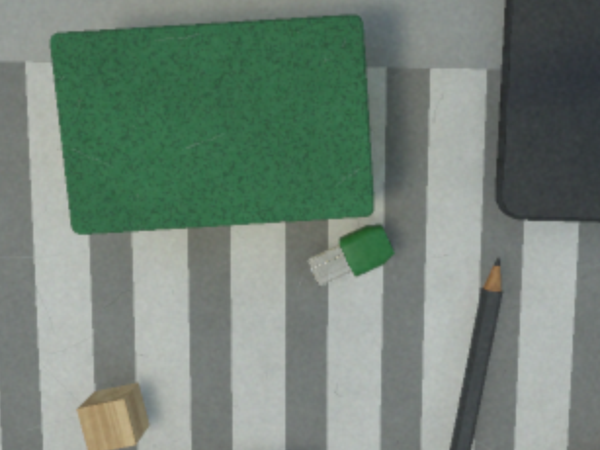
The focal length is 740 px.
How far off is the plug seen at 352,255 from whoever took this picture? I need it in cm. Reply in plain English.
The plug seen at 352,255 sits about 29.9 cm away.

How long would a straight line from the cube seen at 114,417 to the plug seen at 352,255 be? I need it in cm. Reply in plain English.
Around 11.8 cm, point to point.

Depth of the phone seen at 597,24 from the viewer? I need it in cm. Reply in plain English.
Approximately 28.5 cm.

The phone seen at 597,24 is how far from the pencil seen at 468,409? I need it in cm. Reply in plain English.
I get 16.7 cm.

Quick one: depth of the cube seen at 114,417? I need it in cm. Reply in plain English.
Around 31.0 cm.

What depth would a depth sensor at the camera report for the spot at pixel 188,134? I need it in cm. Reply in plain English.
Maybe 27.1 cm.

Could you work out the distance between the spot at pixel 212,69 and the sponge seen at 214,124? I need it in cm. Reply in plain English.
Roughly 1.9 cm in a straight line.

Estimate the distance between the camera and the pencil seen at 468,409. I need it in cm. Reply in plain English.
Close to 30.9 cm.

